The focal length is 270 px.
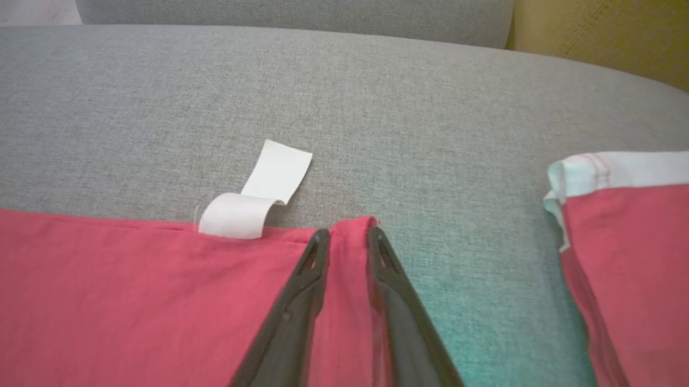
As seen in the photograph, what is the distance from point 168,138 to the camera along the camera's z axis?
14.3cm

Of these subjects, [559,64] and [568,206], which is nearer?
[568,206]

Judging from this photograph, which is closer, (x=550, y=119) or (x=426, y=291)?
(x=426, y=291)

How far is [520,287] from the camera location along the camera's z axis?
0.118 meters

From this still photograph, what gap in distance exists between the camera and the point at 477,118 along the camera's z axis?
0.157 meters

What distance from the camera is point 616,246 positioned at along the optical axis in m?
0.098

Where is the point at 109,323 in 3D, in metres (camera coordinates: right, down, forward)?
(-0.090, 0.042, 0.098)

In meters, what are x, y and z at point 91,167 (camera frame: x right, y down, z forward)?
(-0.132, -0.025, 0.134)

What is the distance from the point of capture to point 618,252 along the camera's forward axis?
3.82 inches

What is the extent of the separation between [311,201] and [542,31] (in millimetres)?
370

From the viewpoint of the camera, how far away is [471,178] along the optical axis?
13.8cm

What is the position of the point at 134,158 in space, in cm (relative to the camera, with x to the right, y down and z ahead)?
(-11.1, -3.0, 13.7)

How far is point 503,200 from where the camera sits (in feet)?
0.440

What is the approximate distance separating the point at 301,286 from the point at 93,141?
0.155 meters

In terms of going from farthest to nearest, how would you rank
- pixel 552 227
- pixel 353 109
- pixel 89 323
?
1. pixel 353 109
2. pixel 552 227
3. pixel 89 323

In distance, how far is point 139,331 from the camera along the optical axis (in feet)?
0.320

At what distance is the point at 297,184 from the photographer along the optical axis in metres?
0.133

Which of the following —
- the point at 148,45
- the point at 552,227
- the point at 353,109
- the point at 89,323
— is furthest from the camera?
the point at 148,45

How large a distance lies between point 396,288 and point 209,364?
7.4 centimetres

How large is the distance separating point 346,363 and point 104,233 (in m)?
0.118

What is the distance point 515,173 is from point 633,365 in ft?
0.307

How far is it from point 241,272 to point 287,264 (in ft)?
0.062

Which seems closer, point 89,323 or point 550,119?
point 89,323
